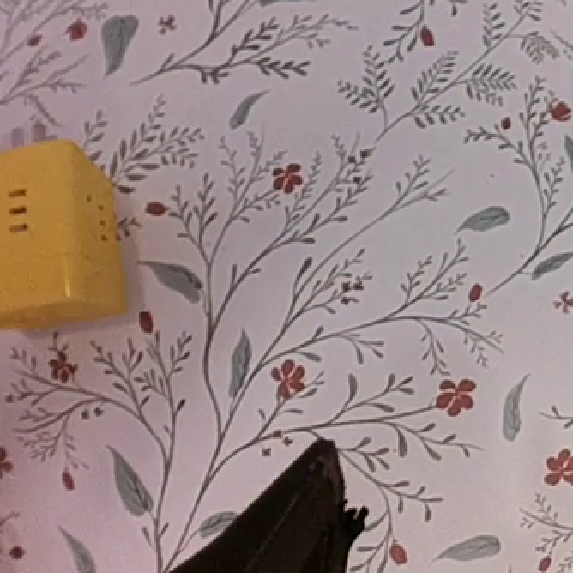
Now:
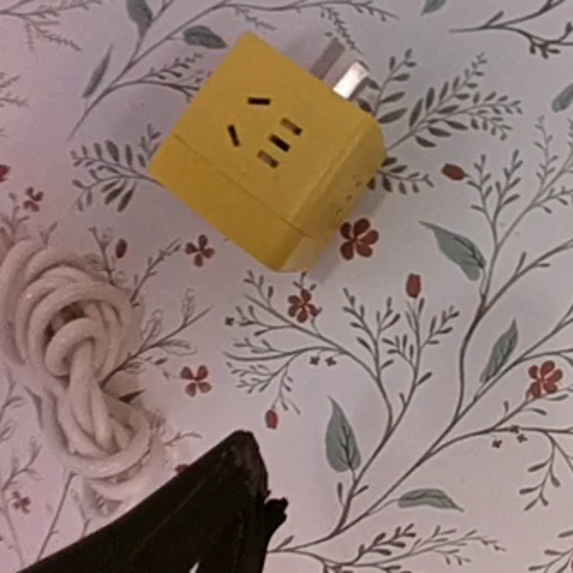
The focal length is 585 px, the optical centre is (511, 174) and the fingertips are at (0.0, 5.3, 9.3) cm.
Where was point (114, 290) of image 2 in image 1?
out of view
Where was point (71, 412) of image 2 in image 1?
out of view
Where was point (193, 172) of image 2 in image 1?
out of view
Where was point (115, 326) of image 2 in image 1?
out of view
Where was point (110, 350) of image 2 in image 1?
out of view
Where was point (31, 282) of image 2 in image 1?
out of view
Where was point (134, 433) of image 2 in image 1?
out of view
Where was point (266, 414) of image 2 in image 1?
[62, 477]
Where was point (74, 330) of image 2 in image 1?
out of view
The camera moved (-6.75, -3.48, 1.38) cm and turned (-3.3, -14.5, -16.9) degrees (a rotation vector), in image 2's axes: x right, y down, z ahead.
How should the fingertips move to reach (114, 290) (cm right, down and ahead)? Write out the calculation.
Same point in image 1: out of view, so can't triangulate
Estimated depth: about 19.0 cm
Right of the camera: about -15.6 cm
Down from the camera: about 4.6 cm
From the fingertips = (right, down, depth) - fingertips = (-15.6, 4.6, 19.0) - (0.0, 5.3, 9.3) = (-15.6, -0.7, 9.7) cm
Between the fingers? no
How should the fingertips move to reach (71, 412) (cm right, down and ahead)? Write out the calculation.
Same point in image 1: out of view, so can't triangulate
Estimated depth: about 16.6 cm
Right of the camera: about -16.7 cm
Down from the camera: about 9.0 cm
From the fingertips = (right, down, depth) - fingertips = (-16.7, 9.0, 16.6) - (0.0, 5.3, 9.3) = (-16.7, 3.7, 7.3) cm
Between the fingers? no
